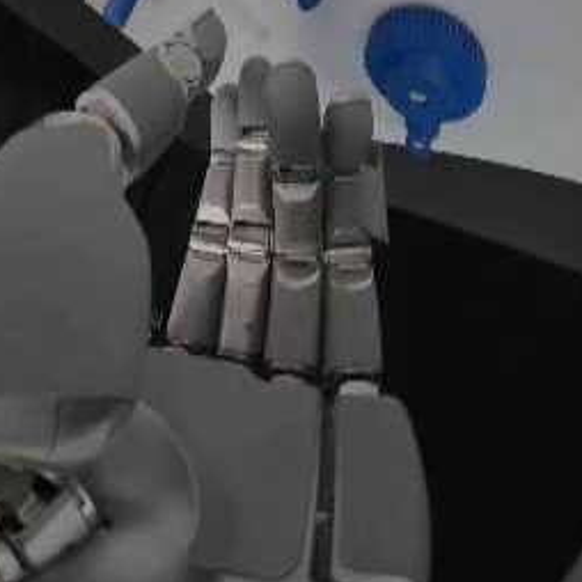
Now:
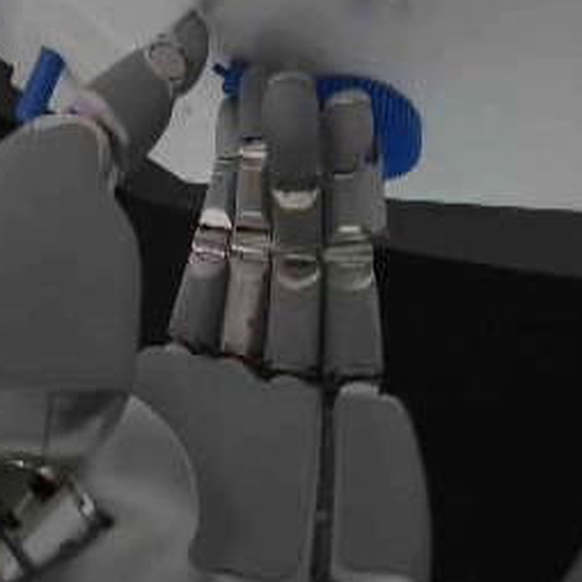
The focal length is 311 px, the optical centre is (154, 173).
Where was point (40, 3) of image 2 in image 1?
out of view
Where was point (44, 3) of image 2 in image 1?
out of view
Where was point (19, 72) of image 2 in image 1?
out of view
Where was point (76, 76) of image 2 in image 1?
out of view
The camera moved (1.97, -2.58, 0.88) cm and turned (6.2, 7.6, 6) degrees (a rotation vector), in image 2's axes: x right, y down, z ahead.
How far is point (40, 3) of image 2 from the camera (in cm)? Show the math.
In image 1: out of view, so can't triangulate
Depth ~ 15.8 cm
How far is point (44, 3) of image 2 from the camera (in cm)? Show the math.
In image 1: out of view, so can't triangulate
Depth ~ 15.6 cm
